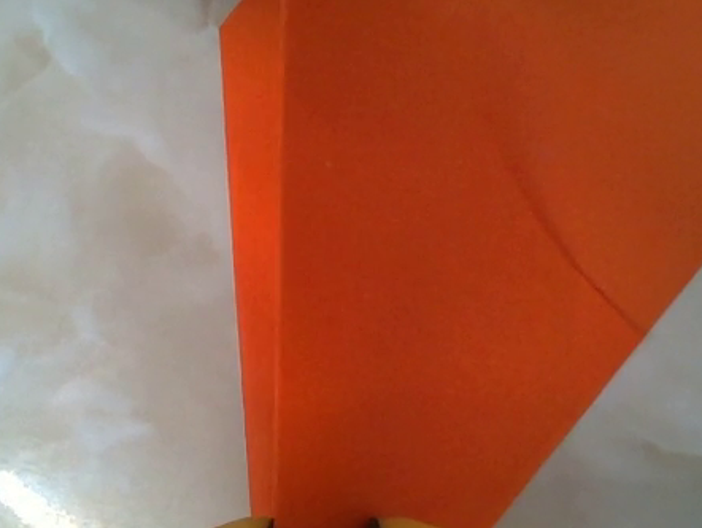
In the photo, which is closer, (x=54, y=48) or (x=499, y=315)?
(x=499, y=315)

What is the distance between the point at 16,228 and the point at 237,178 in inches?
1.80

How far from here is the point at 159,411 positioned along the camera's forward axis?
0.368 ft

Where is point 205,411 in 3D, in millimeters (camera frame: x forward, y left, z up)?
(112, 27, -27)

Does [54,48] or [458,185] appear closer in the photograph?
[458,185]

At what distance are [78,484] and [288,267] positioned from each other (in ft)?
0.19

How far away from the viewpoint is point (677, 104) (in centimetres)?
11.1

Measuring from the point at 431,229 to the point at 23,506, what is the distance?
9.0 centimetres

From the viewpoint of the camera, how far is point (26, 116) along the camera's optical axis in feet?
0.42

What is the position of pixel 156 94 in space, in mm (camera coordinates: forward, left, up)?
(126, 39, 34)

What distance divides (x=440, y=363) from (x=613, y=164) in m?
0.04

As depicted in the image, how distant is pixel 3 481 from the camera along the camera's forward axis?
0.365ft

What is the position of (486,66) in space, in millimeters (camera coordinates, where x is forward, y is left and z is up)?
(110, -23, 34)

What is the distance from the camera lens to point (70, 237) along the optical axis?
12.1 centimetres

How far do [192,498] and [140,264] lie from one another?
0.04m

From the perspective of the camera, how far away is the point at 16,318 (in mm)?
118

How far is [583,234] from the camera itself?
0.356ft

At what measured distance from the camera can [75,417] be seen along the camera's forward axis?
113 millimetres

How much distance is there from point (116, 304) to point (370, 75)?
63 millimetres

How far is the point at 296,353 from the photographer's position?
10.2 cm
